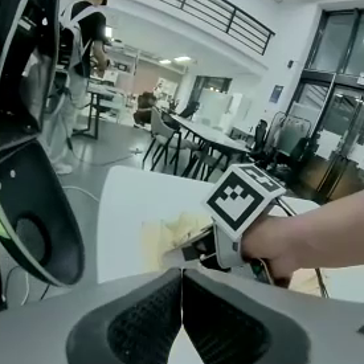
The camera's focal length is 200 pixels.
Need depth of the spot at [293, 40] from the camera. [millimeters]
4075 mm
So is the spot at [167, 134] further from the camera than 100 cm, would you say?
Yep
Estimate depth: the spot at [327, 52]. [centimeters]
367.8 cm
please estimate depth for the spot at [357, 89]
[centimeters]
298.5 cm
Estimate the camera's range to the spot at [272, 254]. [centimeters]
21.7 cm
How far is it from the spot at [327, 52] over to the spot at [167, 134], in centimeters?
475.2 cm
